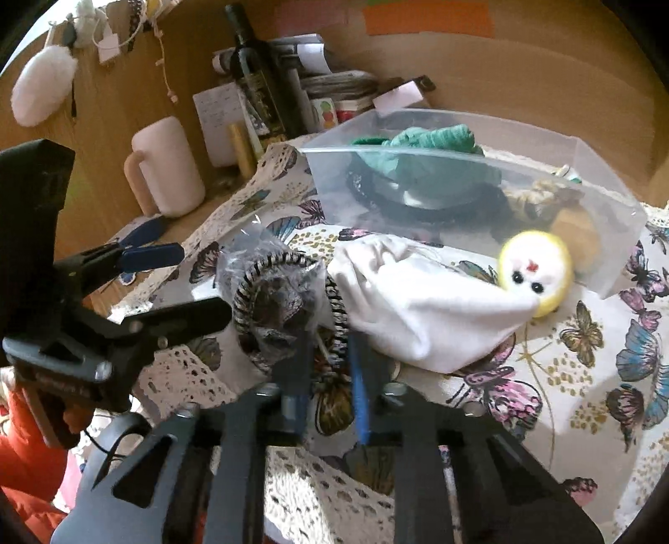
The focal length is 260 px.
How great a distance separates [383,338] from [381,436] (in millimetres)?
55

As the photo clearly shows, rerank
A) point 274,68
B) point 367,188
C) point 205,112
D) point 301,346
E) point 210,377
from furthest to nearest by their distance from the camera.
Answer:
point 205,112 > point 274,68 > point 367,188 > point 210,377 > point 301,346

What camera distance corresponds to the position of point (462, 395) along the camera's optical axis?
0.100 m

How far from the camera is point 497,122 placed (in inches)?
7.59

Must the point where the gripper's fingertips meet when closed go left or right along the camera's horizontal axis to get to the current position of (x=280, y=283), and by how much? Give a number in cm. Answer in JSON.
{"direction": "left", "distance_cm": 2.3}

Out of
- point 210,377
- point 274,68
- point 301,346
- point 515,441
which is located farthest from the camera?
point 274,68

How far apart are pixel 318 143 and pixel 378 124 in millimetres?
132

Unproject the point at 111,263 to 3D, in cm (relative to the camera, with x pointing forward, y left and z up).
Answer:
(14.2, 16.1, 1.1)

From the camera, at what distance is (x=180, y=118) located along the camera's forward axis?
31.5 cm

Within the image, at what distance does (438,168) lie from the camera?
135 mm

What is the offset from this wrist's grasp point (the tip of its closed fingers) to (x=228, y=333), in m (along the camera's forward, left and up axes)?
(0.018, 0.062, 0.002)

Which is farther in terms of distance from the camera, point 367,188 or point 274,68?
point 274,68

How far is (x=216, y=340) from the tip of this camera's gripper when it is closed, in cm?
7.1

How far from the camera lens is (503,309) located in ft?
0.301

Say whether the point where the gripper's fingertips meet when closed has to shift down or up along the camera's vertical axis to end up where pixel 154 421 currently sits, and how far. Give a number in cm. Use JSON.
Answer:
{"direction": "down", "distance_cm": 4.8}

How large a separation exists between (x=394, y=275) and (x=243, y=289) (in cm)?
6.8

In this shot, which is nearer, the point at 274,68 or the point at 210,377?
the point at 210,377

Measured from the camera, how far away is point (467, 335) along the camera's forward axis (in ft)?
0.323

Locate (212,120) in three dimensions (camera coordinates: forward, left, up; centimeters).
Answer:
(35.0, 19.8, 26.8)

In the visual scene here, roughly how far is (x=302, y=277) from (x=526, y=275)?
0.380ft

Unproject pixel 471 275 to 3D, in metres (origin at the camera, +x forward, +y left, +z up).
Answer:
(0.149, -0.093, 0.001)

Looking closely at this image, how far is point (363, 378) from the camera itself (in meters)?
0.084

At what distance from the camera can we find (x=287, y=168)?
1.054ft

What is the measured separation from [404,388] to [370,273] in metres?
0.059

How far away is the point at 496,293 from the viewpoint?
0.094 metres

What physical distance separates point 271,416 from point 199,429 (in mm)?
23

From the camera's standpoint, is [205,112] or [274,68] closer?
[274,68]
